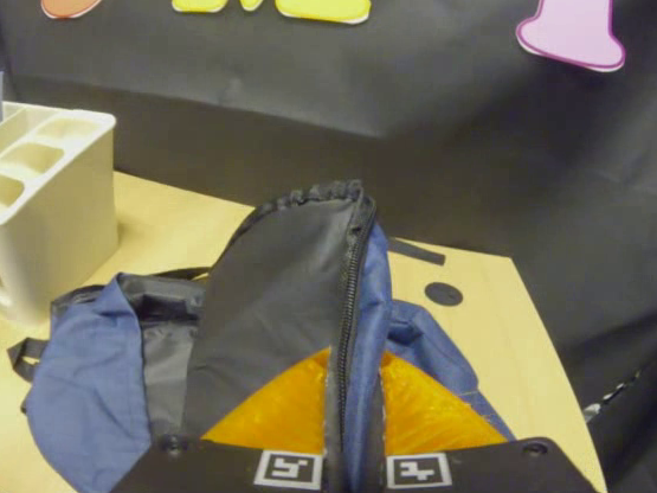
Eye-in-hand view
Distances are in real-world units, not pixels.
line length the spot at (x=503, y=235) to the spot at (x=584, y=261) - 15 centimeters
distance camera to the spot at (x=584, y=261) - 54 centimeters
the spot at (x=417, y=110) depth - 50 centimeters
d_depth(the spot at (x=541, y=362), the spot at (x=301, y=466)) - 34 centimeters
